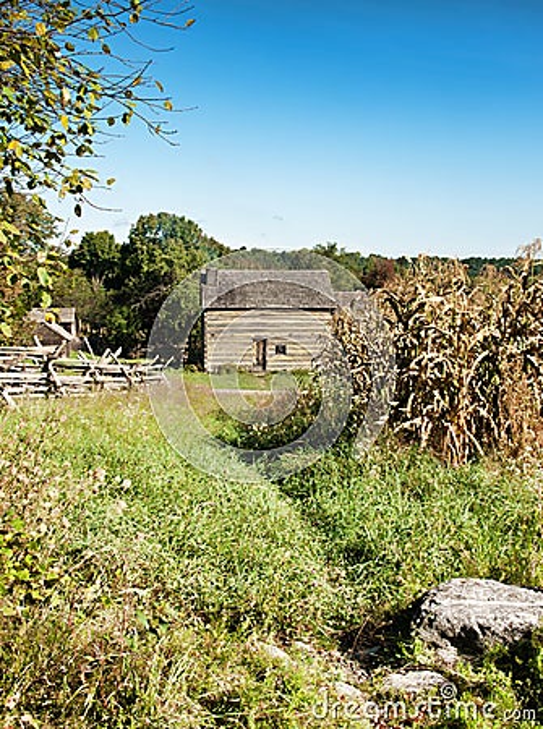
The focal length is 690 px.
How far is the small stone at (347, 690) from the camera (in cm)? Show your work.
Opposite edges: (334, 687), (363, 697)
Physical size ≈ 18.6 cm
Size in the image = √((363 − 334)² + (697 − 687)²) = 31 px
Distance = focal length × physical size / size in the image = 690 × 18.6 / 31 = 414.0 cm
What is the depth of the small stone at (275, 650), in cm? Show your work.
Opposite edges: (258, 642), (289, 662)
Physical size ≈ 22.6 cm
Size in the image = √((289 − 258)² + (662 − 642)²) = 37 px
Distance = focal length × physical size / size in the image = 690 × 22.6 / 37 = 421.5 cm
